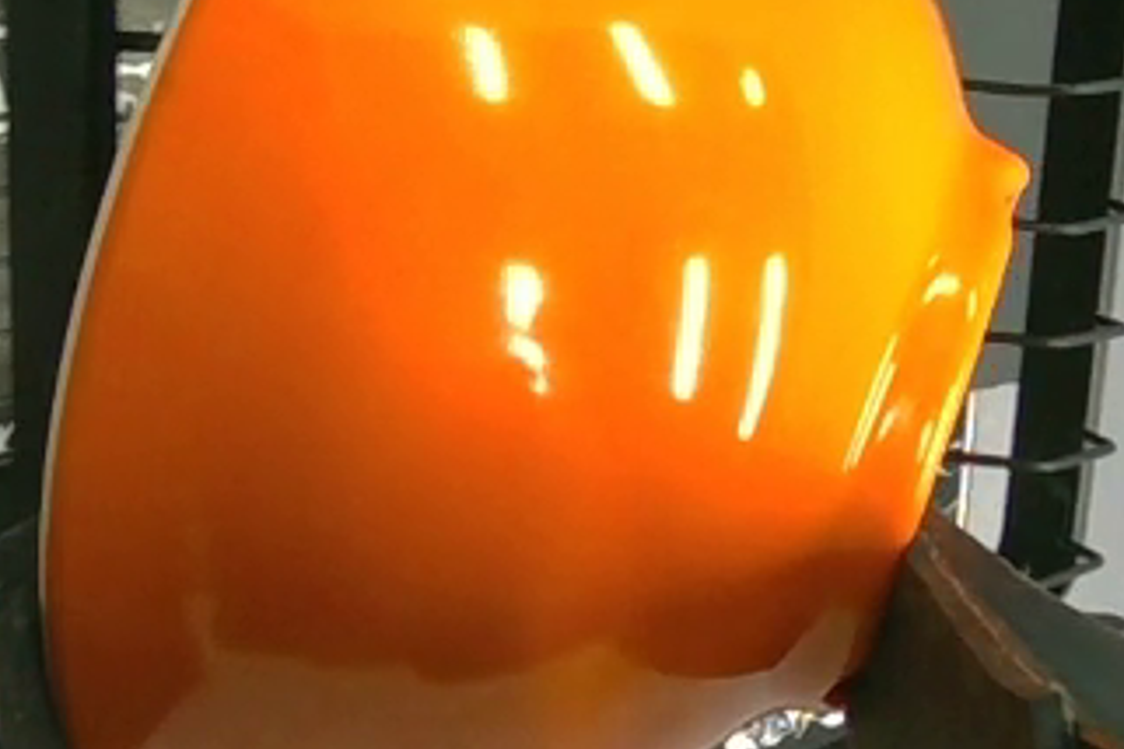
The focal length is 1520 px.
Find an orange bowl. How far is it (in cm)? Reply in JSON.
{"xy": [544, 264], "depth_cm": 10.2}
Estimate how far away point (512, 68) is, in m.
0.10
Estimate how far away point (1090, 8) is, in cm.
28.1
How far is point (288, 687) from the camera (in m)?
0.11
